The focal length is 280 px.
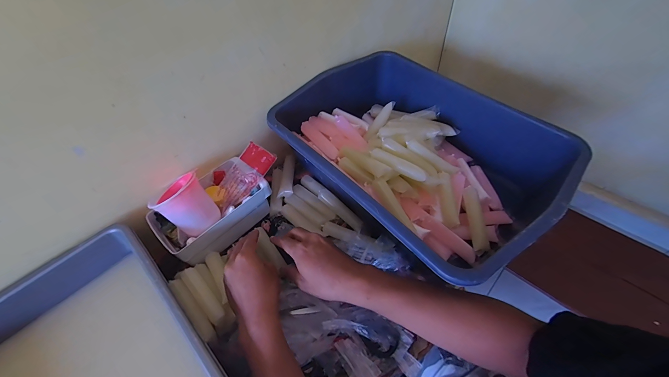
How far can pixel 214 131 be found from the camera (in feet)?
1.677

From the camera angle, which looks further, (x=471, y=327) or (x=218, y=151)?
(x=218, y=151)

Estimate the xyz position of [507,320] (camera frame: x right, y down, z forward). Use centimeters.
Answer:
(22.0, 16.7, 35.7)

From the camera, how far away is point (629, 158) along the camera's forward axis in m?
0.803

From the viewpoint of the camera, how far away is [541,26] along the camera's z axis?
64.9 centimetres

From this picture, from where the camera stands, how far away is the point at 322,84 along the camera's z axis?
0.622 meters

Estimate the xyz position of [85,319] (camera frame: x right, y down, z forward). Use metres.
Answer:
(-0.416, 0.218, 0.469)

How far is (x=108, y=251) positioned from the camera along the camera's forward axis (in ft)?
1.702

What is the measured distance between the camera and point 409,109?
67.2 centimetres

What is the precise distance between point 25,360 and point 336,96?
690mm

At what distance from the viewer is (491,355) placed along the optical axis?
1.144ft

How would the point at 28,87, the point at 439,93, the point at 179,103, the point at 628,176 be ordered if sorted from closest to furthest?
1. the point at 28,87
2. the point at 179,103
3. the point at 439,93
4. the point at 628,176

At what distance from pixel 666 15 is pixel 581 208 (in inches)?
27.77

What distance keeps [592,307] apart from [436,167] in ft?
2.611

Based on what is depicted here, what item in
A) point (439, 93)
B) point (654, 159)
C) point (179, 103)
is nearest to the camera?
point (179, 103)

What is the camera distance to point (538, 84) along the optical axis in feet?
2.648

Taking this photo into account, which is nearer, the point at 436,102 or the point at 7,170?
the point at 7,170

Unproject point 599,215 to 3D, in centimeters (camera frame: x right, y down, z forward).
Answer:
(86.1, 8.9, 91.3)

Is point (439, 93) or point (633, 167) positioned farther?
point (633, 167)

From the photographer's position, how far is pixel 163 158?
0.465 metres

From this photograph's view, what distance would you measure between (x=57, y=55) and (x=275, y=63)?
1.002ft

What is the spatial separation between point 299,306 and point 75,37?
45.2 centimetres

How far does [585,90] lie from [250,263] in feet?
2.916
